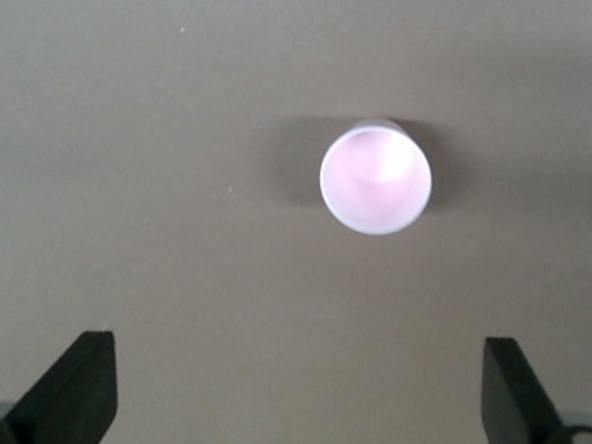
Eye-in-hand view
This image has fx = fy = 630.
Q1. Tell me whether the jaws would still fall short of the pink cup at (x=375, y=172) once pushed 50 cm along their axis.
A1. no

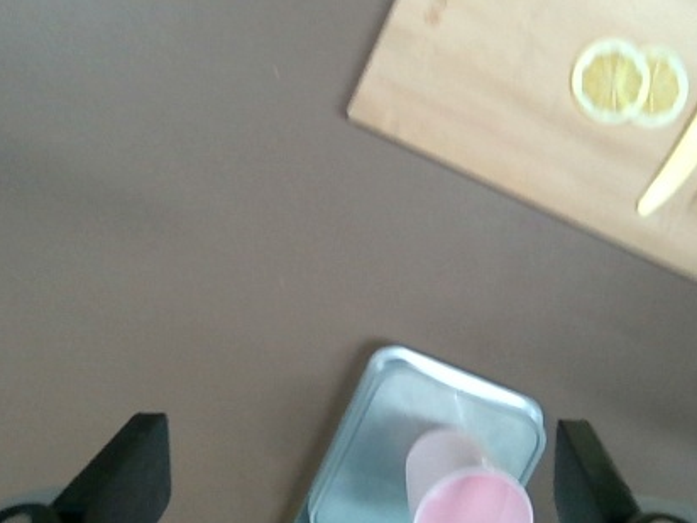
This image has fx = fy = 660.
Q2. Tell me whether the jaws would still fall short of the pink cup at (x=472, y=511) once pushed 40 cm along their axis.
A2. no

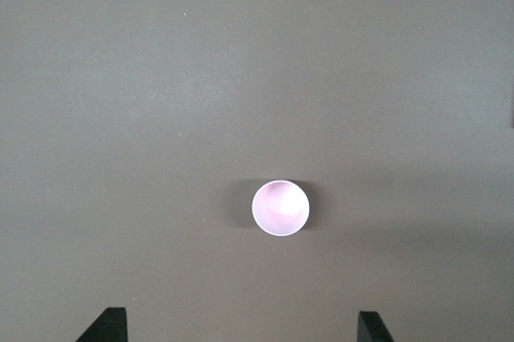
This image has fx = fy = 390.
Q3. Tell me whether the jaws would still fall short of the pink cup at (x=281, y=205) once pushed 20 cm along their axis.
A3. yes

